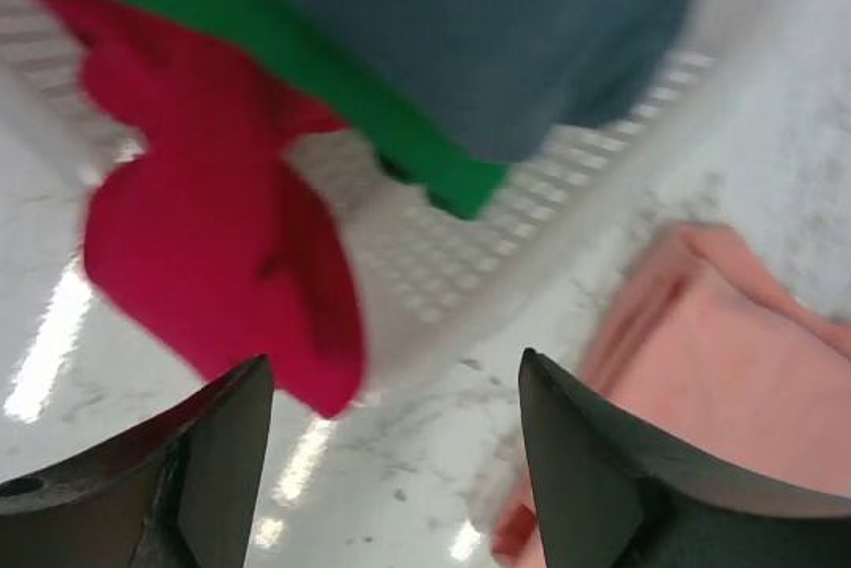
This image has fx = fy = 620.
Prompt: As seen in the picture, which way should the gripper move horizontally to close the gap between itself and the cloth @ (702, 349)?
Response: right

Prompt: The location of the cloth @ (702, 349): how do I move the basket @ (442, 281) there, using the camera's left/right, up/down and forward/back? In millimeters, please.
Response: 160 right, 39 down, 66 forward

